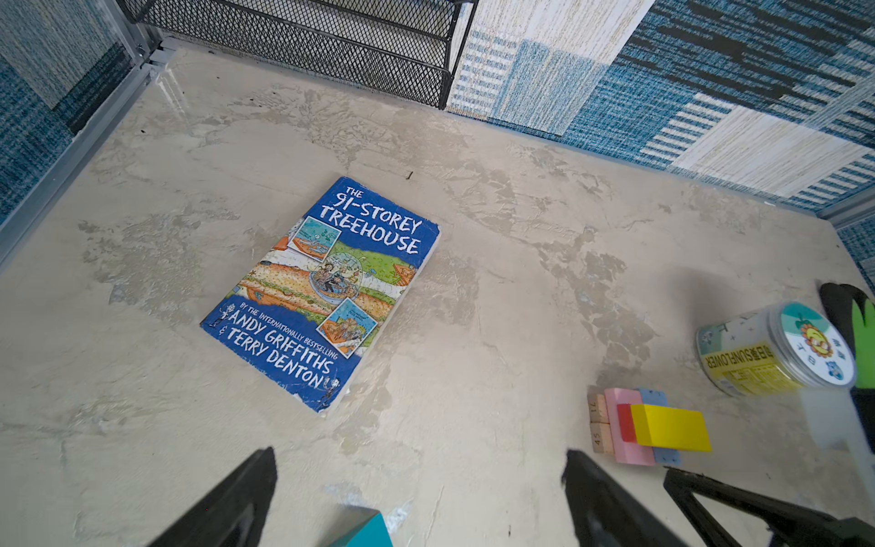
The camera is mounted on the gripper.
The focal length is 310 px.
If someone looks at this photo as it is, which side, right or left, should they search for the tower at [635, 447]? Right.
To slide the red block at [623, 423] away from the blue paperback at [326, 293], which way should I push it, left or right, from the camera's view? Right.
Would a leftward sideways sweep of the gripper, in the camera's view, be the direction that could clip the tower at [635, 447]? No.
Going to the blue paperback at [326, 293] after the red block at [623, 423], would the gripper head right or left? Left.
